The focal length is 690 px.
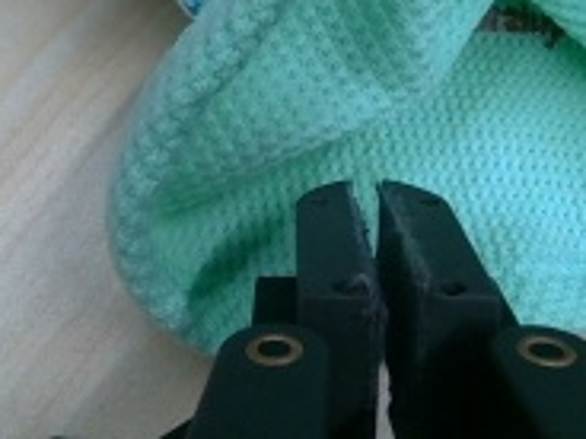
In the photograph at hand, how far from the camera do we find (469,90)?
111mm

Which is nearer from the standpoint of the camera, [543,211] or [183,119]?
[183,119]

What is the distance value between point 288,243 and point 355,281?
24 millimetres

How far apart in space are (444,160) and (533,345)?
0.137 feet

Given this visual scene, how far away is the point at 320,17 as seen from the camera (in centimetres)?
9.2

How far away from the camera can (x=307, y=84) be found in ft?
0.303

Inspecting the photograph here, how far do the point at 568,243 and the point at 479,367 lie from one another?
3.9cm

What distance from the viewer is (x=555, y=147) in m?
0.109

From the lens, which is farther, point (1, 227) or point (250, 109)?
point (1, 227)

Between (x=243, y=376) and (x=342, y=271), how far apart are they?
0.018 m

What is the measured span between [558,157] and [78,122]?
0.081 meters

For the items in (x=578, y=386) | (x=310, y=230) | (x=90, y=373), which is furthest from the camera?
(x=90, y=373)

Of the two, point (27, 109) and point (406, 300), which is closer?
point (406, 300)

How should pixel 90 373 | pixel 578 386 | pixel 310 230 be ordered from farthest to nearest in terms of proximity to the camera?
pixel 90 373
pixel 310 230
pixel 578 386

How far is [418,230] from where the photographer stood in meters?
0.086

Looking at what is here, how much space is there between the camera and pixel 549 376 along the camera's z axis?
0.065 m

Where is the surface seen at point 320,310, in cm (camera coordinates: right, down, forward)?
(0.3, 1.0, 7.4)

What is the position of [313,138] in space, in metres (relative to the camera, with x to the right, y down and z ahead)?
(0.003, -0.011, 0.096)

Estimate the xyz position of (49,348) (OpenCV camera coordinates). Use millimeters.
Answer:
(-38, 20, 109)

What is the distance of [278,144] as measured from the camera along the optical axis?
0.309 feet

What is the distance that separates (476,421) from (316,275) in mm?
23

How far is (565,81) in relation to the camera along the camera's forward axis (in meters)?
0.114

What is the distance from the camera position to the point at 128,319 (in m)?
0.111
